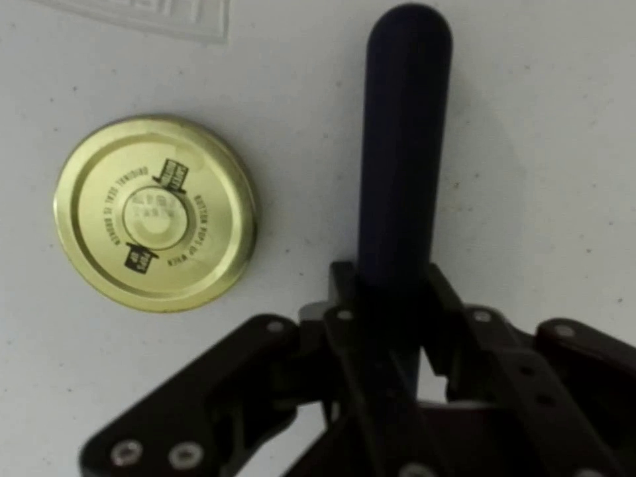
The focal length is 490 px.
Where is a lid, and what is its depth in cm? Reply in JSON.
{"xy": [156, 219], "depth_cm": 15.8}
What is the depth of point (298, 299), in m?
0.17
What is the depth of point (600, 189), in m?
0.16
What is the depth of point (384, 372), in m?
0.10
